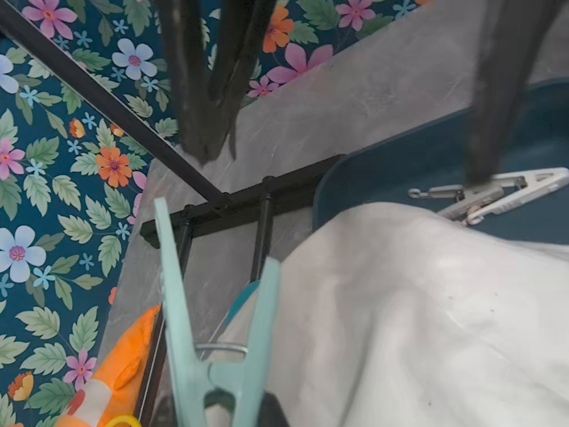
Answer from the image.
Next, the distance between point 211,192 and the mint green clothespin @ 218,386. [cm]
The distance is about 47.0 cm.

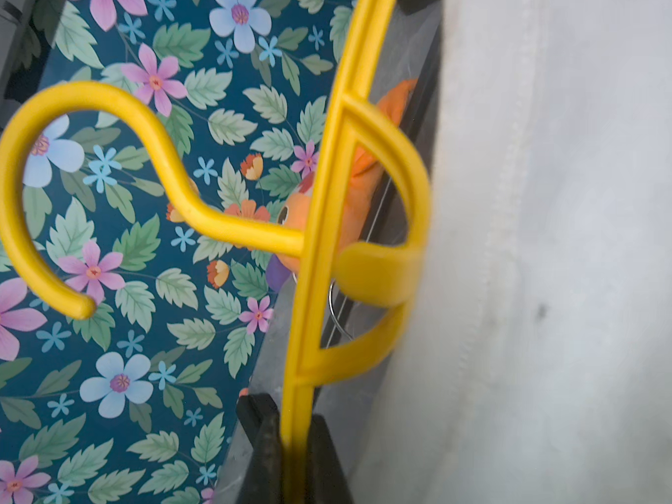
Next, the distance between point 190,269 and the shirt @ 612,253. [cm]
The distance is about 46.1 cm.

